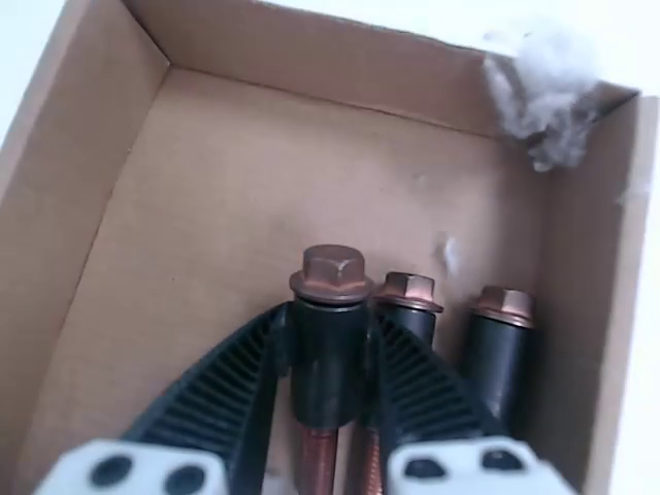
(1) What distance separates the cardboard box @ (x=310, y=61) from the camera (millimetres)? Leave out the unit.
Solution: 151
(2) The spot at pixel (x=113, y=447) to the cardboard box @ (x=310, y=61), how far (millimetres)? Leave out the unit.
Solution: 123
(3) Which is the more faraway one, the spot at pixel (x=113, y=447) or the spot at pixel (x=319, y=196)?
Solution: spot at pixel (x=319, y=196)
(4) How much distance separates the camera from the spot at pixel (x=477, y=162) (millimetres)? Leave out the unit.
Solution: 164
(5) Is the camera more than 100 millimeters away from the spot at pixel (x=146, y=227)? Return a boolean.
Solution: true
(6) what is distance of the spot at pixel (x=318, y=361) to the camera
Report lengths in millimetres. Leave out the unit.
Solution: 121
